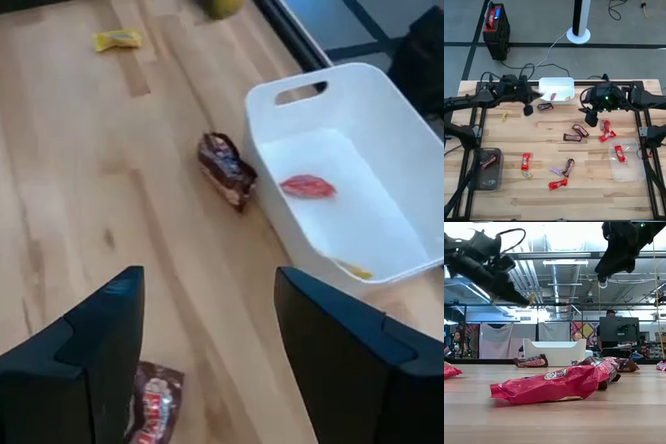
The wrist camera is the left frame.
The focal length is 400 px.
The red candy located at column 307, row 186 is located 0.293 metres from the end effector's fingertips.
